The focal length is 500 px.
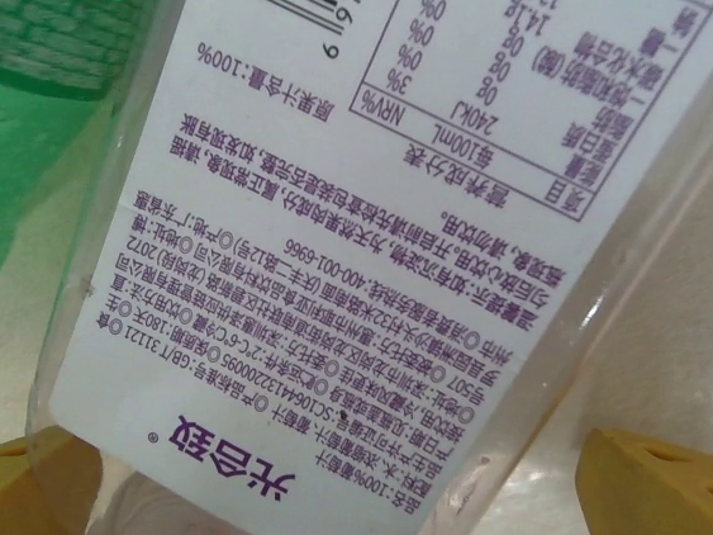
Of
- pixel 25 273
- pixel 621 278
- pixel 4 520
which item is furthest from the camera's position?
pixel 25 273

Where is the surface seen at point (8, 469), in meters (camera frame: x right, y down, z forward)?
(-0.052, 0.030, 0.072)

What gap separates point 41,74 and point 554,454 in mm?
111

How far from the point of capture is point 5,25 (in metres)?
0.059

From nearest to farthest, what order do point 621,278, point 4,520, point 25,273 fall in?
point 4,520 < point 621,278 < point 25,273

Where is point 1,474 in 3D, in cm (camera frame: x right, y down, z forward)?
(-5.2, 3.0, 7.0)

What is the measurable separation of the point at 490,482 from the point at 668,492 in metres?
0.037

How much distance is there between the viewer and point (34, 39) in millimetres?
63

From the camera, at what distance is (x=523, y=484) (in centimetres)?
10.4

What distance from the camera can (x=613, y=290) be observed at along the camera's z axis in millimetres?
90

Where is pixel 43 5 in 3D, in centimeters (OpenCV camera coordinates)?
(-3.9, -3.3, 6.1)

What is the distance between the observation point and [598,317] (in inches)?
3.66

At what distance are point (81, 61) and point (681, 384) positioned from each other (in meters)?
0.116

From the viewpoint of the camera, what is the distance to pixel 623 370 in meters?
0.096

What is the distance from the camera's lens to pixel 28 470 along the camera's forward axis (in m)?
0.073

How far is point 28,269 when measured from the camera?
114 mm

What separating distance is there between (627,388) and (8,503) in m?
0.106

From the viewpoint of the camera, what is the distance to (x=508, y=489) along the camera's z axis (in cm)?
10.5

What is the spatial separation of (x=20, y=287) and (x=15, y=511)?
0.208 feet

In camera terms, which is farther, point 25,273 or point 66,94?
point 25,273

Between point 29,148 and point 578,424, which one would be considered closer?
point 29,148

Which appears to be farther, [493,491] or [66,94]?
[493,491]
